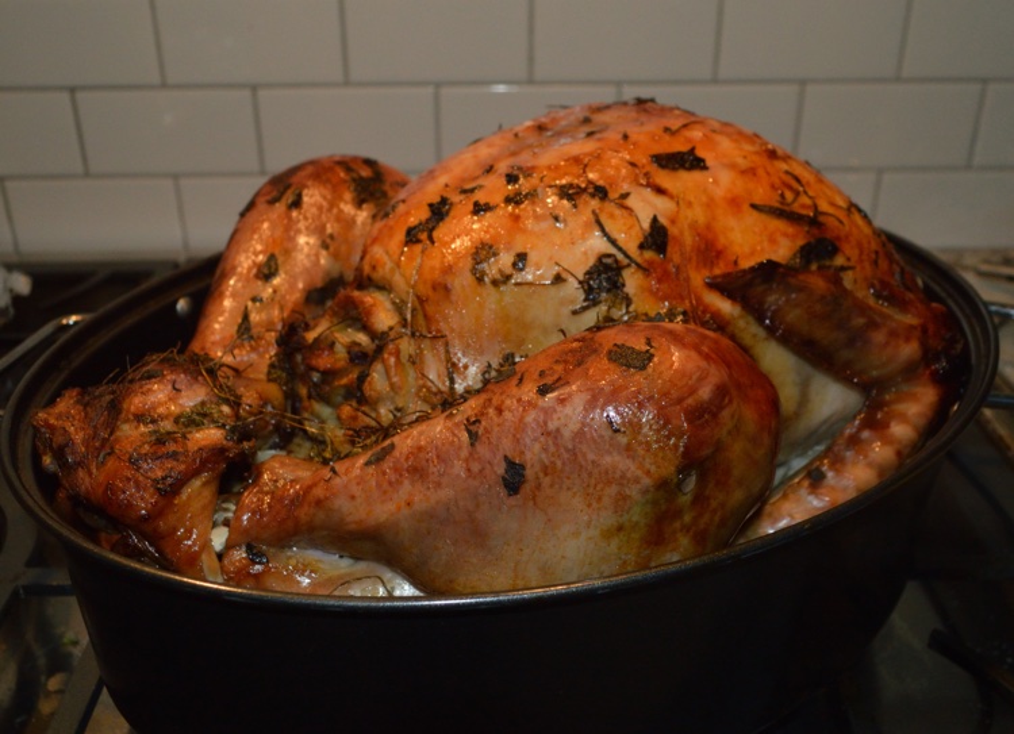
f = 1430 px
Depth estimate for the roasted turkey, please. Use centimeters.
56.3
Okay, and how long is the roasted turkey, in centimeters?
36.0
